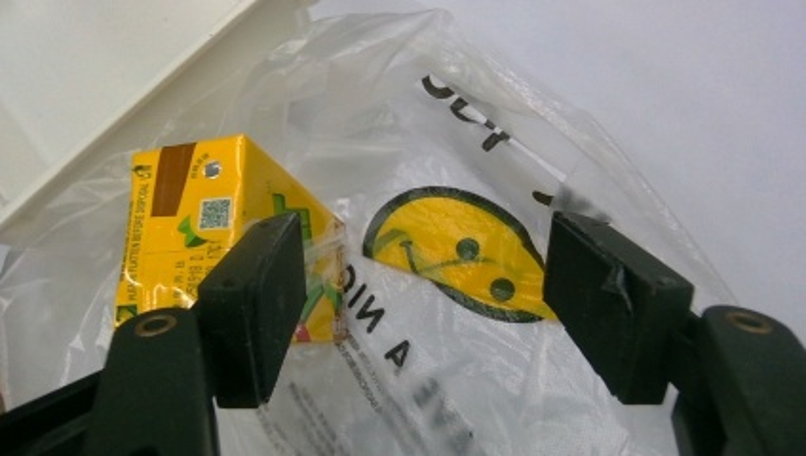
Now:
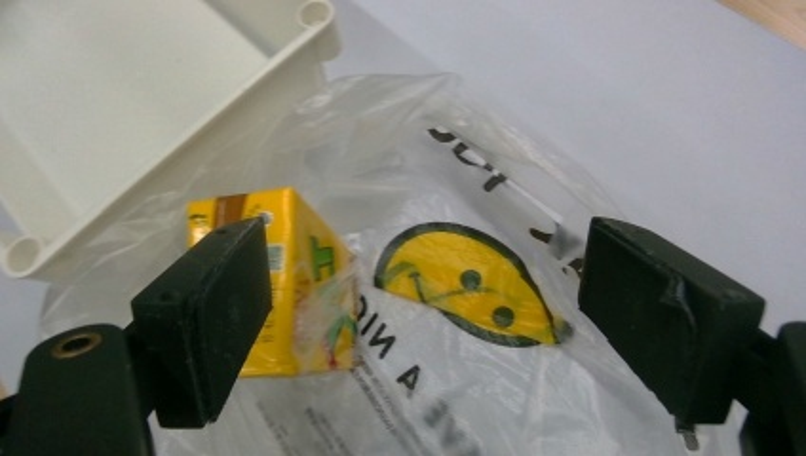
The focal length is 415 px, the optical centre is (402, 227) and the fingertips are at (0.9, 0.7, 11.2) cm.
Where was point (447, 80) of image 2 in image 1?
[434, 18]
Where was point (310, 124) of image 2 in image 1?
[281, 72]
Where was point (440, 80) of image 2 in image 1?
[426, 18]
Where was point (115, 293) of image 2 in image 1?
[80, 258]
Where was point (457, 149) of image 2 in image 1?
[455, 105]
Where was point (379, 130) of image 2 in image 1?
[359, 78]
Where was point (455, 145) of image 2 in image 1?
[453, 101]
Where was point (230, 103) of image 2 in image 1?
[197, 50]
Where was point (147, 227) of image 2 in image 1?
[111, 187]
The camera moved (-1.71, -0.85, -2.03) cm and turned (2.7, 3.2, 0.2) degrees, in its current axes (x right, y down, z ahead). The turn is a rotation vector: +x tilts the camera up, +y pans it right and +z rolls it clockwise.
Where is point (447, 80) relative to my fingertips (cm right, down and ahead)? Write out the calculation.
Match in image 1: (434, 18)
Lens distortion: small
With the camera's turn undone = (434, 18) rotated by (-2.7, -3.2, -0.2) degrees = (410, 42)
Shift in y = 42 - 80 = -38 px
Pixels from centre = 42 - 227 = -185 px
Depth = (focal length * move down - pixels from centre * move ahead) / shift = (415 * (-0.85) - (-185) * (-2.03)) / (-38) = (-352.75 - 375.55) / (-38) = -728.3 / (-38) = 19.2 cm
Right of the camera = (x - centre x) * depth / focal length = (447 - 402) * 19.2 / 415 = 2.1 cm
Down from the camera = (y - centre y) * depth / focal length = (80 - 227) * 19.2 / 415 = -6.8 cm
Offset = (right, down, depth) - fingertips = (2.1, -6.8, 19.2) - (0.9, 0.7, 11.2) = (1.2, -7.5, 8.0) cm
Between the fingers? no
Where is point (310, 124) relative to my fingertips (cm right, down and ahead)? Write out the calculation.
Match in image 1: (281, 72)
Lens distortion: small
With the camera's turn undone = (281, 72) rotated by (-2.7, -3.2, -0.2) degrees = (257, 92)
Shift in x = 257 - 310 = -53 px
Pixels from centre = 257 - 402 = -145 px
Depth = (focal length * move right - pixels from centre * move ahead) / shift = (415 * (-1.71) - (-145) * (-2.03)) / (-53) = (-709.65 - 294.35) / (-53) = -1004 / (-53) = 18.9 cm
Right of the camera = (x - centre x) * depth / focal length = (310 - 402) * 18.9 / 415 = -4.2 cm
Down from the camera = (y - centre y) * depth / focal length = (124 - 227) * 18.9 / 415 = -4.7 cm
Offset = (right, down, depth) - fingertips = (-4.2, -4.7, 18.9) - (0.9, 0.7, 11.2) = (-5.1, -5.4, 7.7) cm
Between the fingers? no
